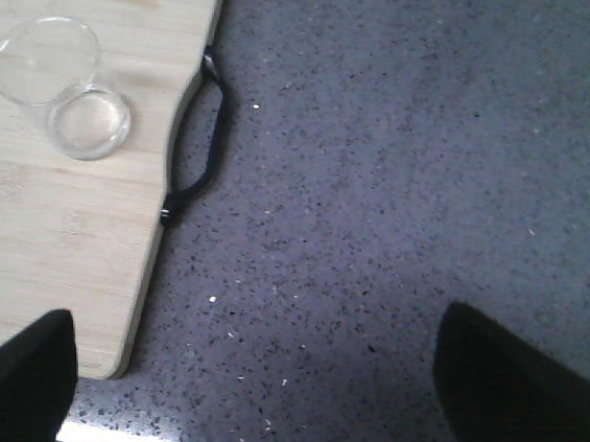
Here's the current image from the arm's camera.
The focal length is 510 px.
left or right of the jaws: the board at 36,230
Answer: left
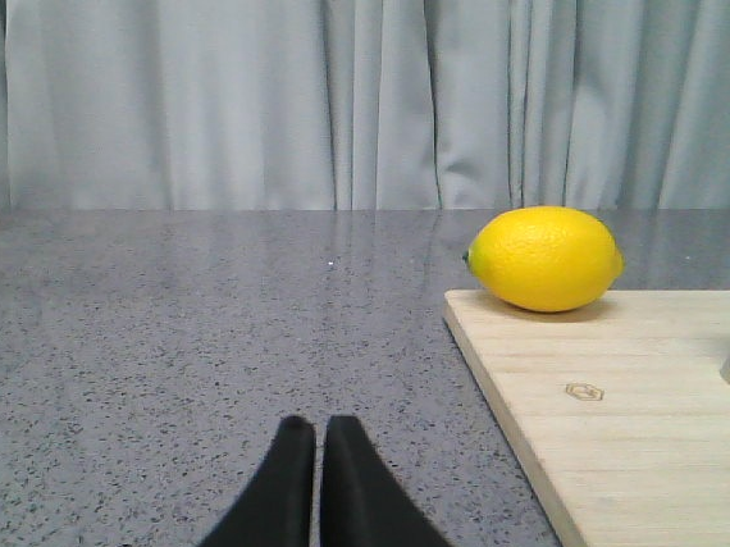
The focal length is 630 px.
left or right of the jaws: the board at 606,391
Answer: right
